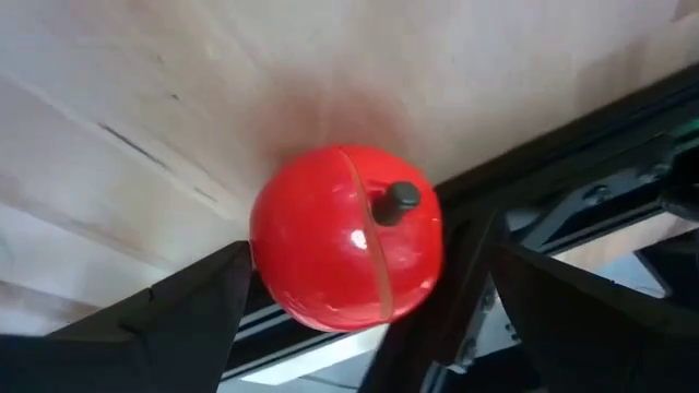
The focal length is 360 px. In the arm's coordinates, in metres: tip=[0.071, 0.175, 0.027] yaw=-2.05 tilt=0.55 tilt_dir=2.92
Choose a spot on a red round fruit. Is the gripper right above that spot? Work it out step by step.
Red round fruit: pixel (345, 222)
Spot straight below the gripper: (382, 257)
Error right in the picture ≈ -0.012 m
Error up in the picture ≈ 0.023 m
Picture right, in the arm's axes = (cos(yaw), sin(yaw)) = (cos(-2.05), sin(-2.05)) = (-0.461, -0.887)
Picture up, in the arm's axes = (-sin(yaw), cos(yaw)) = (0.887, -0.461)
Move = error right * picture right + error up * picture up = -0.012 * (-0.461, -0.887) + 0.023 * (0.887, -0.461) = (0.026, 0.000) m
New position = tip + move = (0.071, 0.175) + (0.026, 0.000) = (0.097, 0.175) m
Distance to move = sqrt(0.026^2 + 0.000^2) = 0.026 m
Lined up (within 0.02 m)? 0.026 >= 0.02, so no
